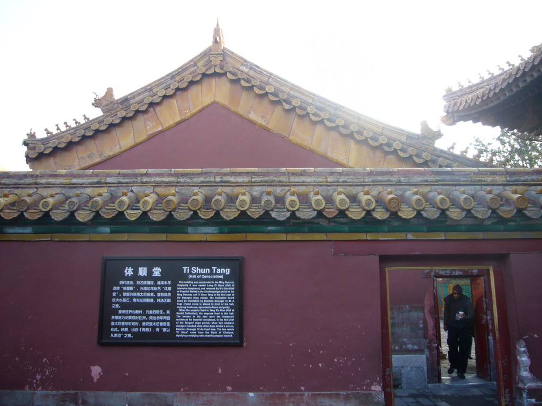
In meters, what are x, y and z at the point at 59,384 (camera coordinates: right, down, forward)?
(-2.55, 2.19, 4.85)

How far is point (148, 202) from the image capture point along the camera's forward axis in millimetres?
4625

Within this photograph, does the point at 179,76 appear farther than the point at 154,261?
Yes

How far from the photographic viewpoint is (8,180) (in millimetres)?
5188

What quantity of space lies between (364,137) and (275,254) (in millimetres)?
3599

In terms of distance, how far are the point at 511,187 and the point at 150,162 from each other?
6040 mm

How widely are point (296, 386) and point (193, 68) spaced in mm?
6254

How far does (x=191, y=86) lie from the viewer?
8203 millimetres

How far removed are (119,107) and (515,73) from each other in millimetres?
7805

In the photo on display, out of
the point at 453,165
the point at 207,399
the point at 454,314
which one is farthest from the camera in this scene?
the point at 454,314

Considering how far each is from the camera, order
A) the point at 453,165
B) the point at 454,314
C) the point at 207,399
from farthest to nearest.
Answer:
the point at 454,314, the point at 453,165, the point at 207,399

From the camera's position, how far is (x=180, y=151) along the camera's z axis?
7789mm

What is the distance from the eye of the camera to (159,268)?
16.4 ft

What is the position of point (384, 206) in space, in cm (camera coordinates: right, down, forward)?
(132, 4, 471)

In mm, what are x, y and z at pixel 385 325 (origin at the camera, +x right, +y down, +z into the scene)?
(1436, 1535, 5043)

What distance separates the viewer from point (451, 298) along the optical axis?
966cm

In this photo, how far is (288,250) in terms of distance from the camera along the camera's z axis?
503cm

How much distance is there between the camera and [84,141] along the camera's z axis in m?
8.09

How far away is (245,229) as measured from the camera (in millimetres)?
5012

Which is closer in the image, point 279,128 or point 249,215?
point 249,215

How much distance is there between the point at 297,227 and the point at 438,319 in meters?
6.24

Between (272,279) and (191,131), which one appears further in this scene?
(191,131)

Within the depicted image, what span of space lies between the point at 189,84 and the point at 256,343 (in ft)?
18.0
